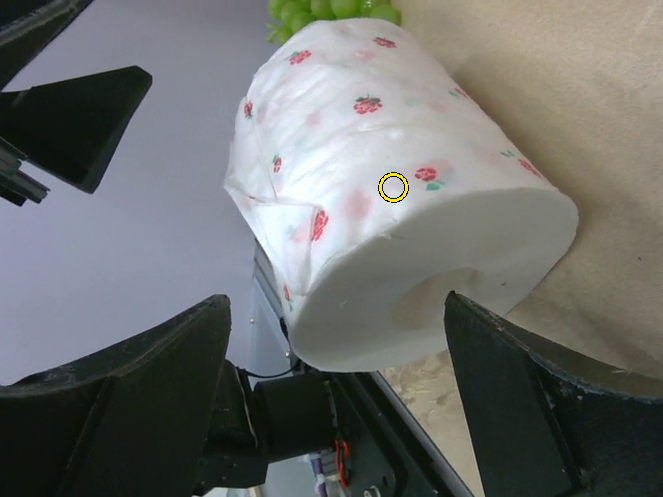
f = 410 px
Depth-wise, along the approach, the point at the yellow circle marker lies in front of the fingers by 0.5 cm.
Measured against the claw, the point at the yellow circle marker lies right.
